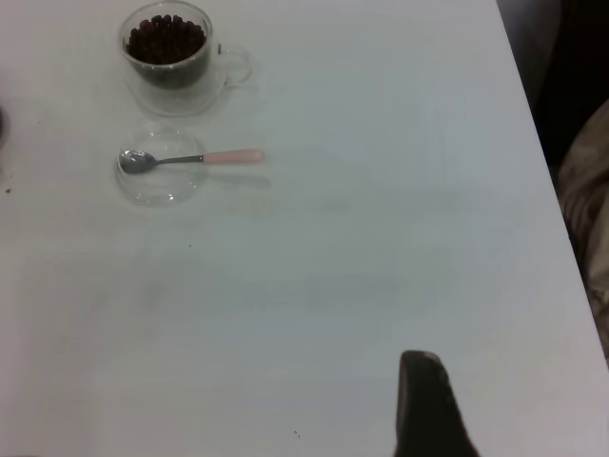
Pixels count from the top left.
[INFO] range to point column 14, row 67: 0.614 m
[INFO] point column 187, row 179 depth from viewpoint: 0.550 m
[INFO] nearer of point column 512, row 210 and point column 361, row 30: point column 512, row 210
[INFO] estimated depth of point column 552, row 38: 0.940 m
[INFO] point column 361, row 30 distance from point column 187, row 179: 0.262 m
